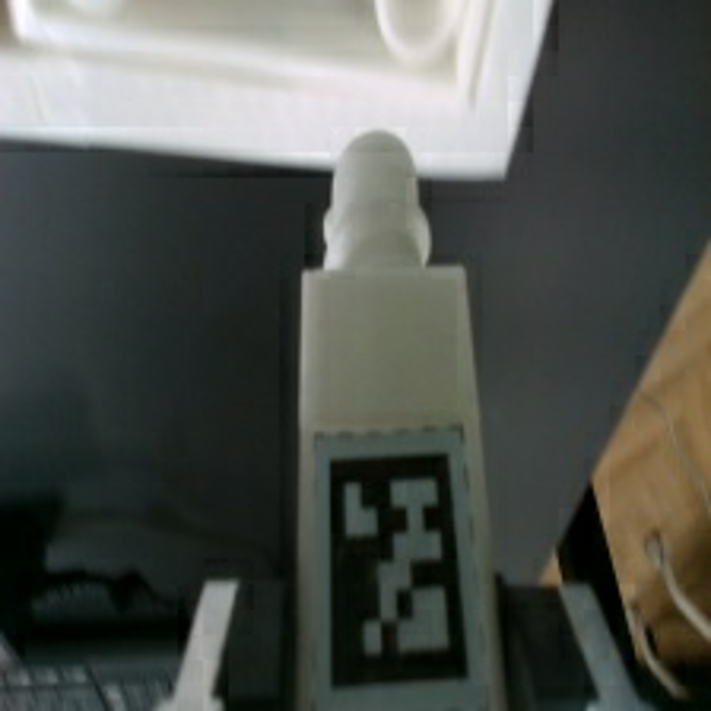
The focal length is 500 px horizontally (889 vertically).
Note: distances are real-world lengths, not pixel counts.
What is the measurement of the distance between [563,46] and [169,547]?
32.7cm

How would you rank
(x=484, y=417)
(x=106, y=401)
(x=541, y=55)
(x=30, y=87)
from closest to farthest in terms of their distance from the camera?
(x=30, y=87)
(x=541, y=55)
(x=106, y=401)
(x=484, y=417)

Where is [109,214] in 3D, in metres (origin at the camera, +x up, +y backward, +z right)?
(0.037, -0.244, -0.122)

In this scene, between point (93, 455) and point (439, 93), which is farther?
point (93, 455)

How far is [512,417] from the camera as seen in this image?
346 mm

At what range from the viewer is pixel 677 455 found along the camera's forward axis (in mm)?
1820

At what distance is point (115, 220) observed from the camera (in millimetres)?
246

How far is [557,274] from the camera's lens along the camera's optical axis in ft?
0.947

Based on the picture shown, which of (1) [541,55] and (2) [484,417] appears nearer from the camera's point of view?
(1) [541,55]

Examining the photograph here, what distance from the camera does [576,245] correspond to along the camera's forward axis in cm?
28.0

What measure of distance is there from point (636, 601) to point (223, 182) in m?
2.568

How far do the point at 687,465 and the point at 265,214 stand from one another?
2049mm

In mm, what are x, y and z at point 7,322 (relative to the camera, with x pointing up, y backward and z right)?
(8, -269, -189)

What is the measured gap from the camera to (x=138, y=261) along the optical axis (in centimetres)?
25.9

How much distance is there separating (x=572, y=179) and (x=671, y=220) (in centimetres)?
6.6

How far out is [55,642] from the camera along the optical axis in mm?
414

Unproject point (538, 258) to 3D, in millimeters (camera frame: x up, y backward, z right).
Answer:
(29, -282, 99)

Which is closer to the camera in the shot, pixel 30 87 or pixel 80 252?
pixel 30 87

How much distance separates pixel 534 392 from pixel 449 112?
0.171 m

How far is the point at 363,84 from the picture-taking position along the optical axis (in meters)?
0.193

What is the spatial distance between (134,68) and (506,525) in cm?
33.5

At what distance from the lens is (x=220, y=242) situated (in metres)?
0.258

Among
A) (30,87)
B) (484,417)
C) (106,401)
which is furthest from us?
(484,417)
